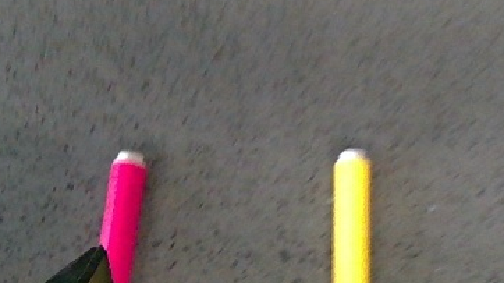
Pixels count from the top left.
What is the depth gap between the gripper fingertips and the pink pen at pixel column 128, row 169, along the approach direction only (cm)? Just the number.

14.1

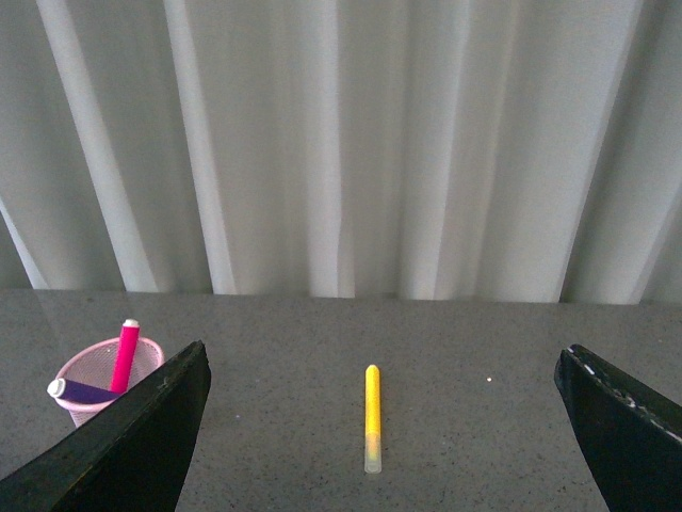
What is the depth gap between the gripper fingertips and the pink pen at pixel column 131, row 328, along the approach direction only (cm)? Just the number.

23.3

